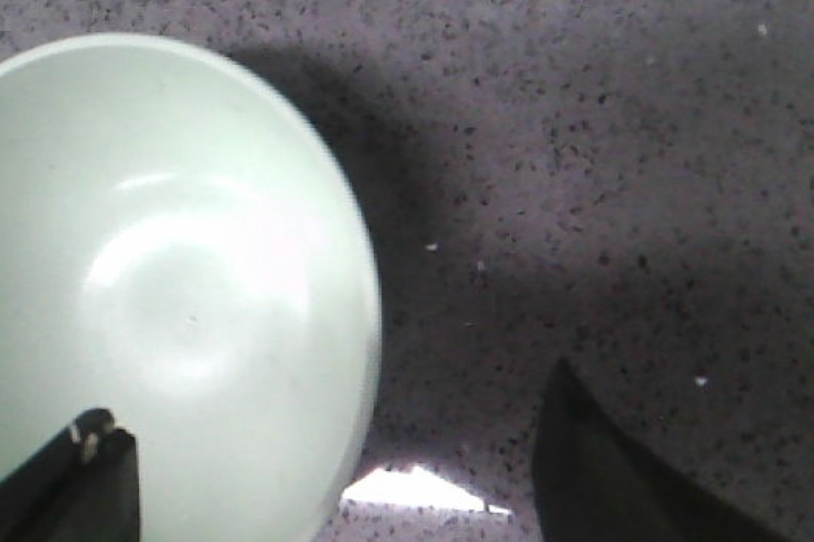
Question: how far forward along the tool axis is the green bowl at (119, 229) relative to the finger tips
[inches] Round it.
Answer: 5 inches or so.

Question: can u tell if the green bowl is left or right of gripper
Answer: I'm going with left.

